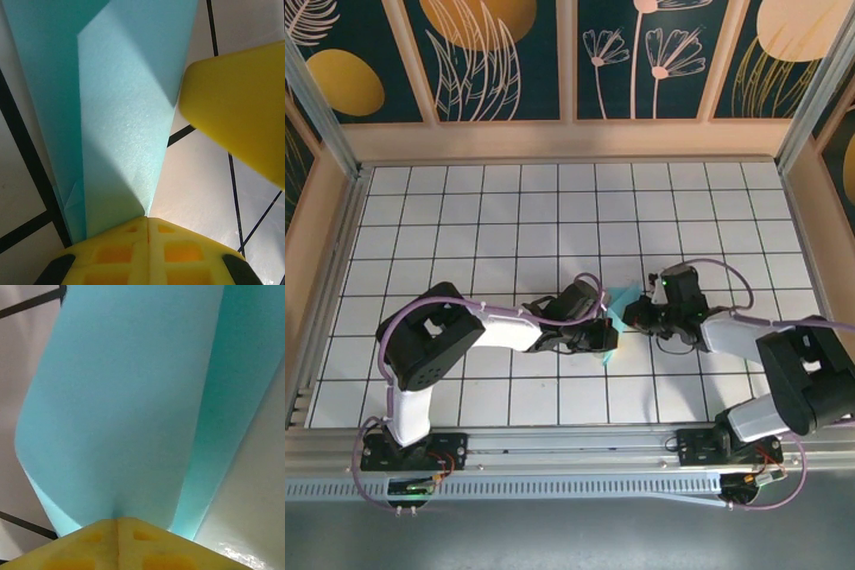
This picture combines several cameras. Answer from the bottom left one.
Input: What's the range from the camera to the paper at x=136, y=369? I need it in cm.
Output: 8.1 centimeters
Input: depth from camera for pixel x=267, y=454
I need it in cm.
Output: 9.1 centimeters
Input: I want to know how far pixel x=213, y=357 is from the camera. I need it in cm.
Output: 9.5 centimeters
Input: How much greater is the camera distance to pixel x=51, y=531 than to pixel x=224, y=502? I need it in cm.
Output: 5.4 centimeters
